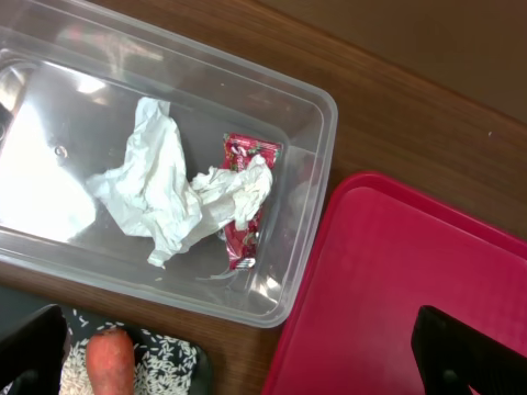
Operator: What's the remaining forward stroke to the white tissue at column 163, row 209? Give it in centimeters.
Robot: 20.0
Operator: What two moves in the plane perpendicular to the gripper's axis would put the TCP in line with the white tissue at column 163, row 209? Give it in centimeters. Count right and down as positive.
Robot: [-6.8, 7.0]
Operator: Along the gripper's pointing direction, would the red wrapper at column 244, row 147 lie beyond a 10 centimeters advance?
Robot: Yep
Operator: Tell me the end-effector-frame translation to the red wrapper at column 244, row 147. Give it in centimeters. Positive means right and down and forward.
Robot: [0.1, 3.6, 26.2]
